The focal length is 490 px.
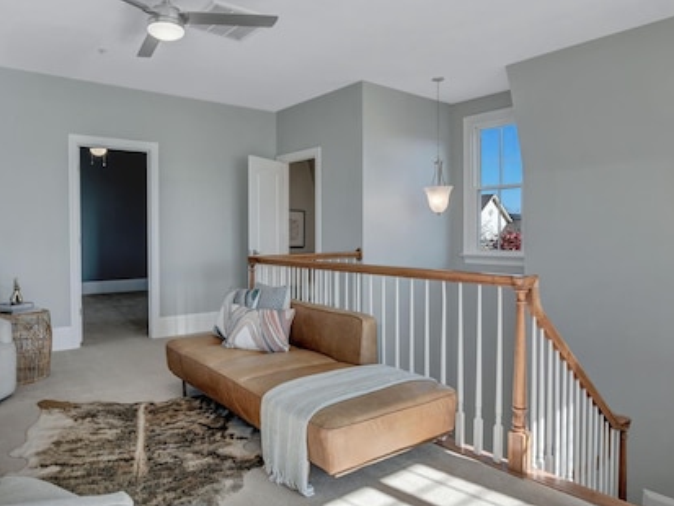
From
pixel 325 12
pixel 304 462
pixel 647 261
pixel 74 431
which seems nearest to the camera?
pixel 304 462

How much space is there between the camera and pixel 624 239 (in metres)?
4.34

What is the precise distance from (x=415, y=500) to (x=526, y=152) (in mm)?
3716

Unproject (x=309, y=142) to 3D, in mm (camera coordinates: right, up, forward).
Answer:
(-359, 1359, 5912)

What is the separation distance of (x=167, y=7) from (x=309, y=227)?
585cm

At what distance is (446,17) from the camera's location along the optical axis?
148 inches

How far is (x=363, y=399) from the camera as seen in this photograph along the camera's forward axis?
2464mm

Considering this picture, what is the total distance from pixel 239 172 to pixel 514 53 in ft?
11.0

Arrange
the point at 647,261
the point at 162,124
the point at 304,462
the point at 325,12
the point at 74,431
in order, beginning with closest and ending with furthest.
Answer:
the point at 304,462 → the point at 74,431 → the point at 325,12 → the point at 647,261 → the point at 162,124

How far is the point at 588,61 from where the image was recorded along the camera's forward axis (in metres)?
4.40

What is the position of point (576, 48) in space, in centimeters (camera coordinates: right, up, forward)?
(208, 181, 445)

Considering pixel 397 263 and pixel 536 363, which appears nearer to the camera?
pixel 536 363

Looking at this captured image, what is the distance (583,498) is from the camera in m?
2.37

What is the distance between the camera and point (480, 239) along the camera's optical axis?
614 centimetres

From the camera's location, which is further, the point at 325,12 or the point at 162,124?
the point at 162,124

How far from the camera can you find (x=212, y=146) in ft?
19.1

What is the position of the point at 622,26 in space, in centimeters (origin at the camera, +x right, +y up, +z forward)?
(227, 182, 409)

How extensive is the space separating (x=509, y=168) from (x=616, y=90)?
1675 mm

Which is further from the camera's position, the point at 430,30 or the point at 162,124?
the point at 162,124

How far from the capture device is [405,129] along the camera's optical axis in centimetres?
576

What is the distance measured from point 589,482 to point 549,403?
2.92 ft

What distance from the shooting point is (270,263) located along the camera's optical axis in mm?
4394

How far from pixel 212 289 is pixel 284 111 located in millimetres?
2482
